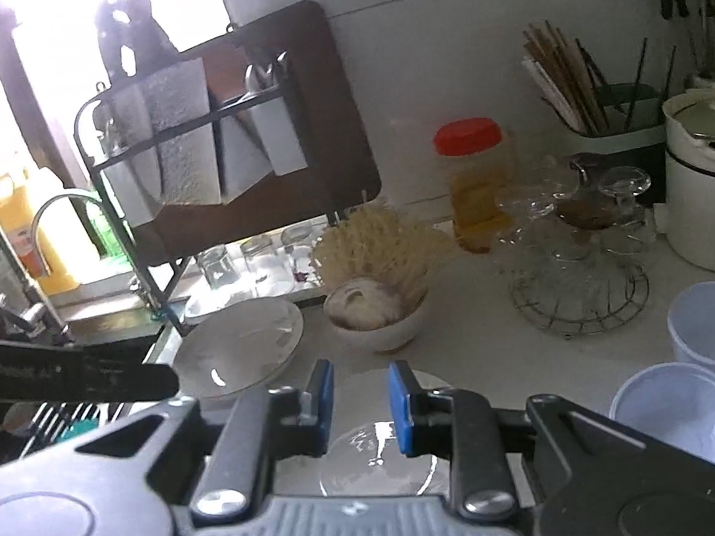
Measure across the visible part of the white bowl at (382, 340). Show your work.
Real size ~ 9.0 cm
Opposite edges: (343, 340), (426, 318)
Size in pixels = sqrt((426 - 343)**2 + (340 - 318)**2) = 86 px
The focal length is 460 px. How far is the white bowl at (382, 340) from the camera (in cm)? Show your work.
Distance from the camera = focal length * real size / size in pixels = 460 * 9.0 / 86 = 48.1 cm
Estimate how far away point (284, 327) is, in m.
0.594
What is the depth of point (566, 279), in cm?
41.2
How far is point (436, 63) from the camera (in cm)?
59.0
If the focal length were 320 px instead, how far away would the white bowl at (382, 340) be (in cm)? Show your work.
Distance from the camera = focal length * real size / size in pixels = 320 * 9.0 / 86 = 33.5 cm
